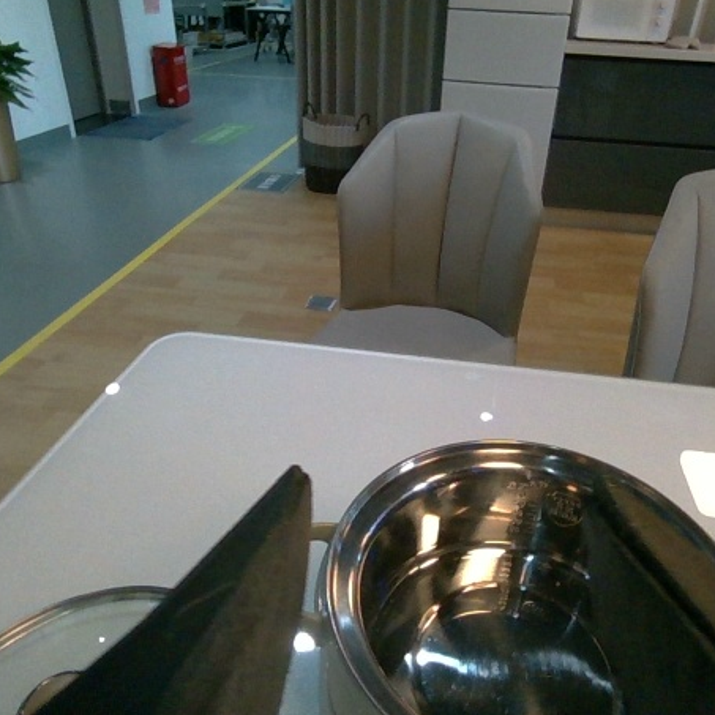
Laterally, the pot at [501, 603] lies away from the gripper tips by 71 mm right.
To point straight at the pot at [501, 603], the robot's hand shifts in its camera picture down.
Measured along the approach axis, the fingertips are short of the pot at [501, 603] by 220 mm.
